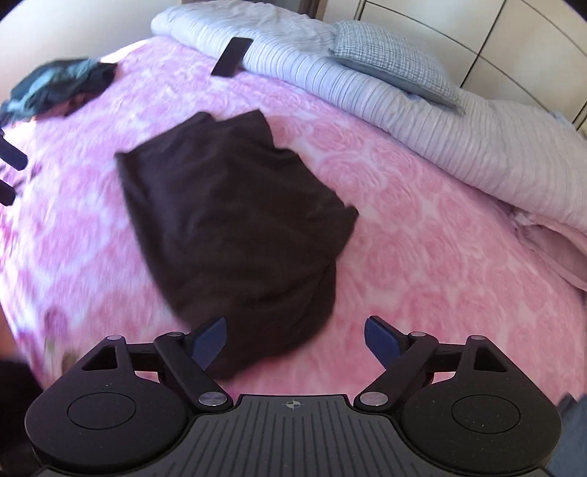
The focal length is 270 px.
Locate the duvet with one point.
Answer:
(477,146)

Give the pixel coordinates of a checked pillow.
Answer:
[396,55]

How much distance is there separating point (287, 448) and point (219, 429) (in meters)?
0.014

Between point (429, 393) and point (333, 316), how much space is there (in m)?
0.306

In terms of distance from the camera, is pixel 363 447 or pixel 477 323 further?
pixel 477 323

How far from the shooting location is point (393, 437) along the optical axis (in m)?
0.044

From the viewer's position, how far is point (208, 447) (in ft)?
0.137

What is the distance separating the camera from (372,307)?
376mm

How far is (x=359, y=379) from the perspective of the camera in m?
0.320

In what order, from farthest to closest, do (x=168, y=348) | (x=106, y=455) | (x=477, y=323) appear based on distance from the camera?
(x=477, y=323), (x=168, y=348), (x=106, y=455)

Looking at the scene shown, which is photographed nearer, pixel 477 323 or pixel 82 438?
pixel 82 438

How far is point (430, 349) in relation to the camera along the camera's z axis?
83mm

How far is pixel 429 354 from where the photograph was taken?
7.9cm

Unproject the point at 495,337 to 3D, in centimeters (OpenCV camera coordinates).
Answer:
(38.4, 14.1, 39.3)

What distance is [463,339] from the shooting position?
0.377 m

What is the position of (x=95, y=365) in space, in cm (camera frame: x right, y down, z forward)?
(-6.4, 3.4, 7.0)

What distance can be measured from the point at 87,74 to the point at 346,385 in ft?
3.138

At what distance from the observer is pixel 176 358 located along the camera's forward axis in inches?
3.12

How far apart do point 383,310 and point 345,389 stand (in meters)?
0.128
